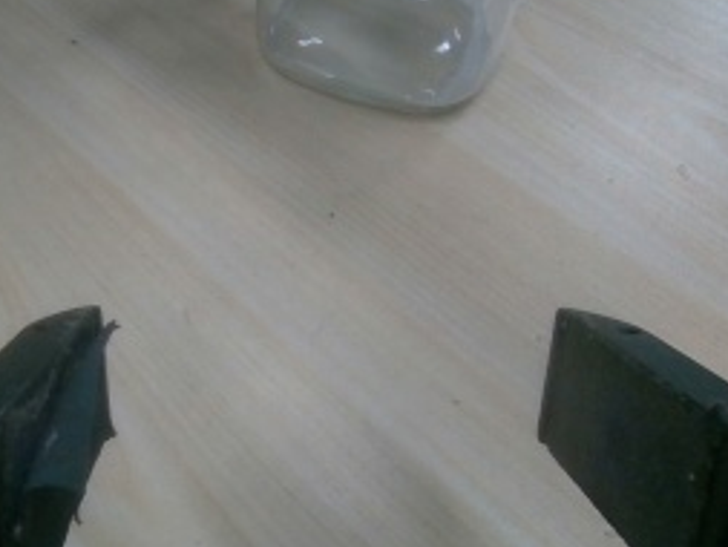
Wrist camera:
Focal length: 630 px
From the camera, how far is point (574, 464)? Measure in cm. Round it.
Around 10 centimeters.
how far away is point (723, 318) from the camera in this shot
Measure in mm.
Around 166 millimeters.
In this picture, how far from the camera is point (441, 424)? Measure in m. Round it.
It's roughly 0.14 meters from the lens.
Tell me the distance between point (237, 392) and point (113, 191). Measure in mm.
Approximately 67 millimeters.
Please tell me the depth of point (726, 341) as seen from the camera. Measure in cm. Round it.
Close to 16 centimeters.
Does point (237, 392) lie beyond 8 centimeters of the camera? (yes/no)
Yes
